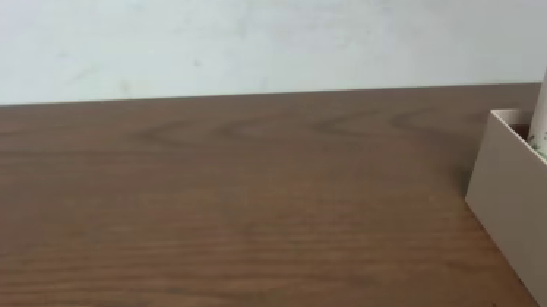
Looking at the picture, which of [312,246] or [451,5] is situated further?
[451,5]

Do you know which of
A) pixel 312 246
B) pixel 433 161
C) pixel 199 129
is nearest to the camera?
pixel 312 246

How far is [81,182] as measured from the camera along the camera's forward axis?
443 mm

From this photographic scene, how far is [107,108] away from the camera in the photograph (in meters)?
0.579

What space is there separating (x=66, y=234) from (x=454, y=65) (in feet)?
1.743

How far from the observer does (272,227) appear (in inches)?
15.48

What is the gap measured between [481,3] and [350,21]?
0.179 m

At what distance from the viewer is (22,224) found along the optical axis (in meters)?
0.389

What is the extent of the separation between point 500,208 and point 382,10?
0.324 m

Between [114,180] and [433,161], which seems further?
[433,161]

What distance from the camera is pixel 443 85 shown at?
670 mm

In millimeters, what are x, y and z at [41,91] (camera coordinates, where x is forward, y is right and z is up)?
(579, -276, 73)

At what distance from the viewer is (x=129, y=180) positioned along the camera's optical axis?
44.7 cm

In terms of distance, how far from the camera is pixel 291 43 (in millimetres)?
600

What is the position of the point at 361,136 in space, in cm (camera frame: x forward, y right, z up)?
(53.5, 10.0, 1.9)

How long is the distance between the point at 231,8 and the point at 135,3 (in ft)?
0.355

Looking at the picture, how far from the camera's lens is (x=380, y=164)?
48.5cm

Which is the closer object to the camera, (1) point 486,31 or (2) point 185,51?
(2) point 185,51

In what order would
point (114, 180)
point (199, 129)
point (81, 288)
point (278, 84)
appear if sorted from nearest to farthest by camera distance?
point (81, 288) < point (114, 180) < point (199, 129) < point (278, 84)

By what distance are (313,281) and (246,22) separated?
13.77 inches

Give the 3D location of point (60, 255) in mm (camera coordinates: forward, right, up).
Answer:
(359, -160, -77)

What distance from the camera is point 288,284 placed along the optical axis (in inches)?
13.26

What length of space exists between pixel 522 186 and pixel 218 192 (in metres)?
0.251
